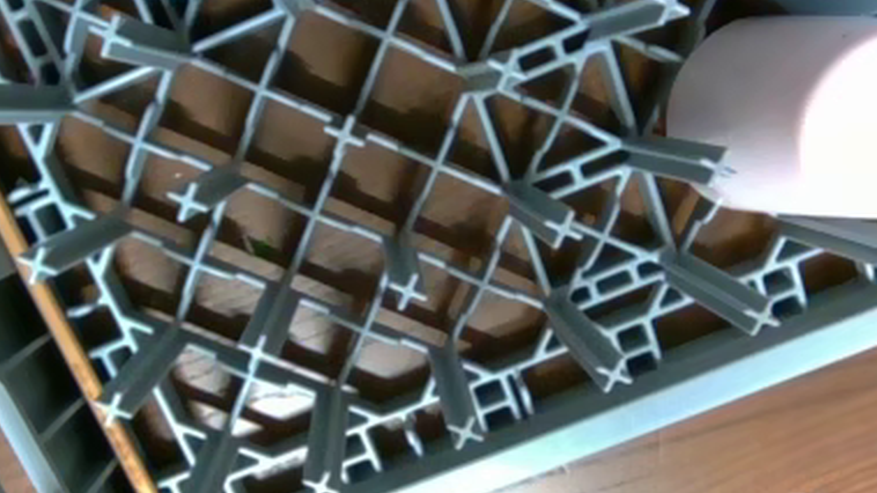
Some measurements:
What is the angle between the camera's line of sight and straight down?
roughly 12°
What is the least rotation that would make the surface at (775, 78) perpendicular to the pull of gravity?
roughly 82°
